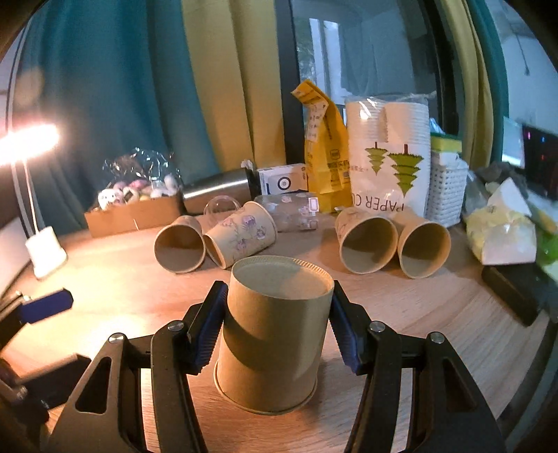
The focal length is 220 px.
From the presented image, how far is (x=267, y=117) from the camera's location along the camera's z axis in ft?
1.431

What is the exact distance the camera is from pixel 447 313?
158 mm

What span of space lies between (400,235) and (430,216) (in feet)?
0.453

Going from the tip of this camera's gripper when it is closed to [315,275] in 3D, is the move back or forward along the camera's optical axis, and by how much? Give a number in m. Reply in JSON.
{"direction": "back", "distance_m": 0.022}

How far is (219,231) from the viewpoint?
0.261 meters

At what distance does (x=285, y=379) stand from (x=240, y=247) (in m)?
0.191

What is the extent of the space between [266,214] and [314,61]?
1.710 meters

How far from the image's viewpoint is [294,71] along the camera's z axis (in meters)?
0.486

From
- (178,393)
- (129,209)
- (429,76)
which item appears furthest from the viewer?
(429,76)

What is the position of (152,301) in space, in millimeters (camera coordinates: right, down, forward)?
(-150, 89, 222)

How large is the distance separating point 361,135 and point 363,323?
298 millimetres

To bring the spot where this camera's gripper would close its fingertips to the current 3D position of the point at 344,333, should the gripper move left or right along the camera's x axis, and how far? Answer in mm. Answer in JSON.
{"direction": "right", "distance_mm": 27}

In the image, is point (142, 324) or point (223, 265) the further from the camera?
point (223, 265)

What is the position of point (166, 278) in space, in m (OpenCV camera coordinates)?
(-0.149, 0.069, 0.262)

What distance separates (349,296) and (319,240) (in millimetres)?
126

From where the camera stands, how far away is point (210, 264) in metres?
0.290

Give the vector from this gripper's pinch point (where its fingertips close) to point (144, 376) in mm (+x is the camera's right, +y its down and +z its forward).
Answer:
(-118, 95, 2)

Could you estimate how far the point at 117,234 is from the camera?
0.401 meters

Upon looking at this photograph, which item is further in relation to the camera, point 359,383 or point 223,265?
point 223,265

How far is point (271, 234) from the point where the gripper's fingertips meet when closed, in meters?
0.163

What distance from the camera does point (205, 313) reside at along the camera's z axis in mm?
85

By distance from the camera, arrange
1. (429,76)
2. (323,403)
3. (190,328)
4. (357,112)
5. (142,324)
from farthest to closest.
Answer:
(429,76)
(357,112)
(142,324)
(323,403)
(190,328)

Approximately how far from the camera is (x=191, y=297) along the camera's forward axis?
0.230m

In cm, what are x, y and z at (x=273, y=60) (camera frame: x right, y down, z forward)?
(-0.6, -37.2, 36.7)

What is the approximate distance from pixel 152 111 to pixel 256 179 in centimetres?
33.1

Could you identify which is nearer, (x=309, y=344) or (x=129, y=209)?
(x=309, y=344)

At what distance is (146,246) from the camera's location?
34.7 centimetres
